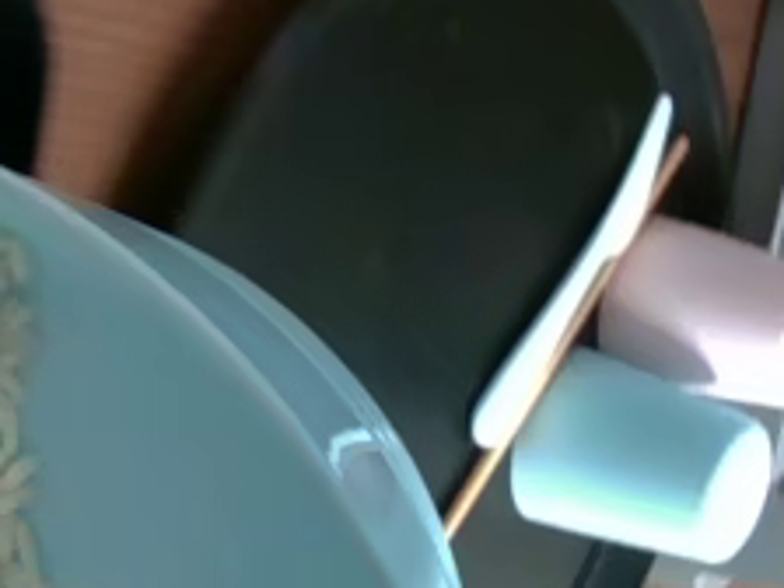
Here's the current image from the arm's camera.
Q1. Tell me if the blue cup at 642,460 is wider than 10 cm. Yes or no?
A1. No.

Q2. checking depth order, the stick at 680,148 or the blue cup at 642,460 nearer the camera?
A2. The blue cup.

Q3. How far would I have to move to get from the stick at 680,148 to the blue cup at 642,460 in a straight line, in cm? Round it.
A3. About 15 cm.

